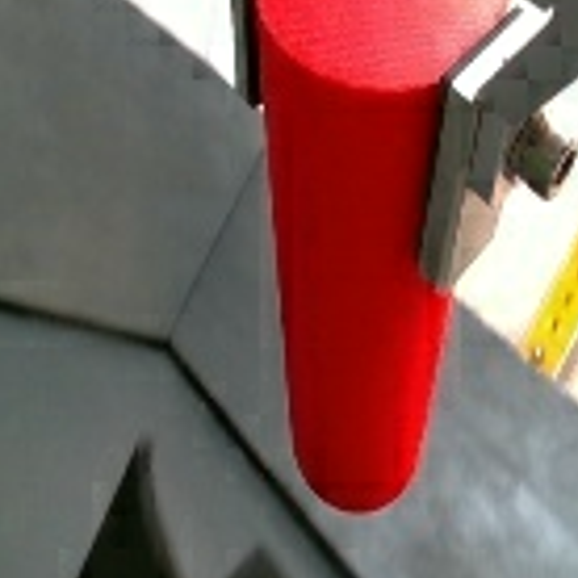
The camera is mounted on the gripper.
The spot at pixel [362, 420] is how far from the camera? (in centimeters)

17.6 cm

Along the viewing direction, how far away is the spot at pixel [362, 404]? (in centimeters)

17.1 cm

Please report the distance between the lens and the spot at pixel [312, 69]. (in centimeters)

11.6 cm

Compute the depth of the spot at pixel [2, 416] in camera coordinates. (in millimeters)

327 mm

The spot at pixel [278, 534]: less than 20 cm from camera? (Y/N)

N

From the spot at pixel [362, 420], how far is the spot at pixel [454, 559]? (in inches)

10.6 in

